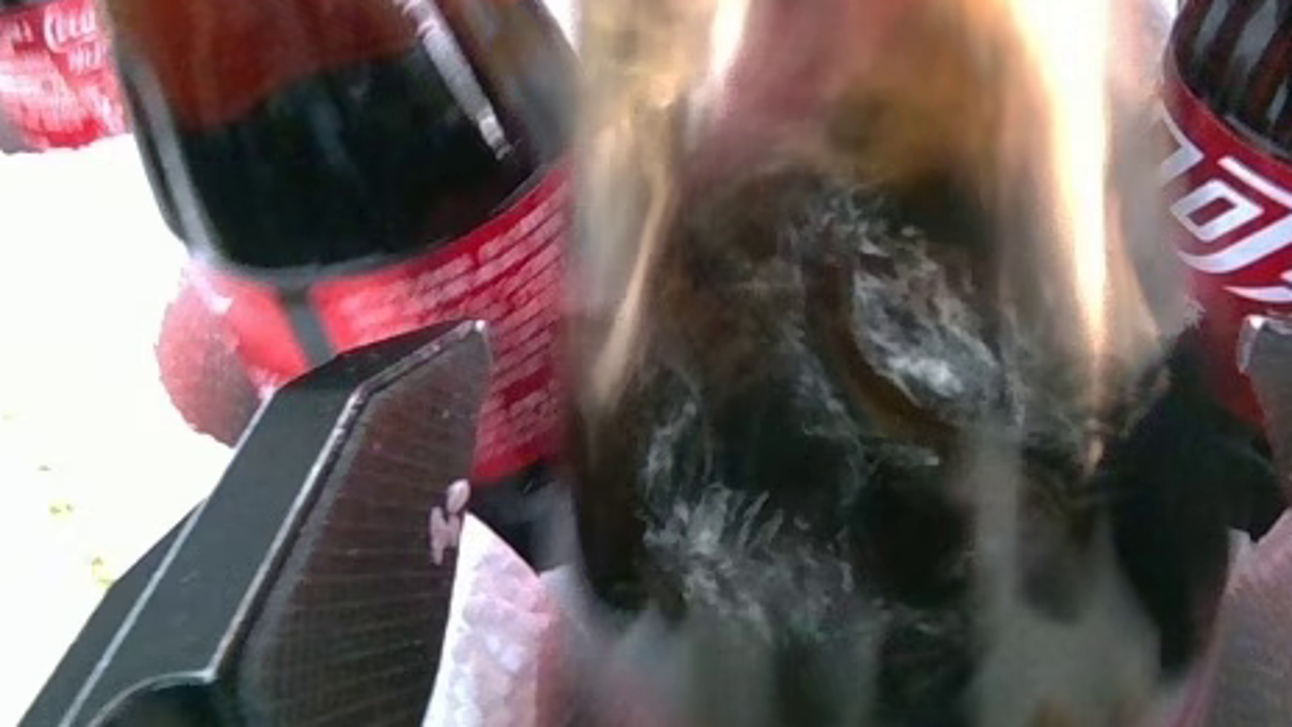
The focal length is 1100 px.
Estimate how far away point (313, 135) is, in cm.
11.9
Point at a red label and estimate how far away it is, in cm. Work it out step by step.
Position in the image: (43, 48)
Opposite edges: (21, 5), (55, 146)
Size in pixels = sqrt((55 - 21)^2 + (146 - 5)^2) = 145 px
Actual size ≈ 2.4 cm
Distance = focal length * actual size / size in pixels = 1100 * 2.4 / 145 = 18.2 cm
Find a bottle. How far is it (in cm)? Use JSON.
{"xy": [346, 76], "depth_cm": 11.7}
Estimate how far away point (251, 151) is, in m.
0.12
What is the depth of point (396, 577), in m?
0.08
